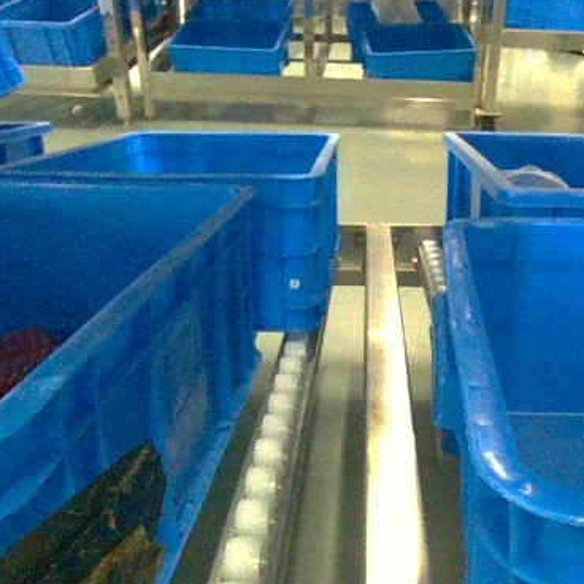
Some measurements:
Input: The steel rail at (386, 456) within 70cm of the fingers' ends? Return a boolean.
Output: True
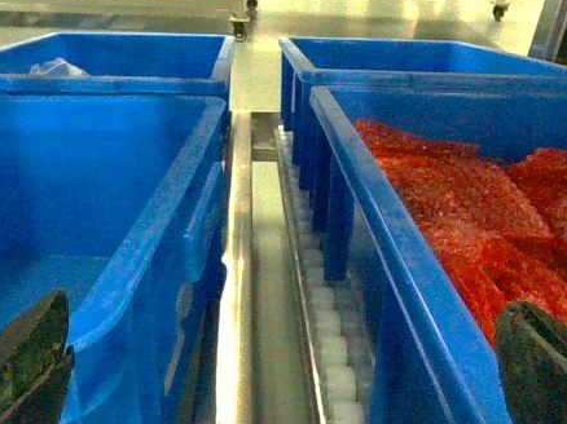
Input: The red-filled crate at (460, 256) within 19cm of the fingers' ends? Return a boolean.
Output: False
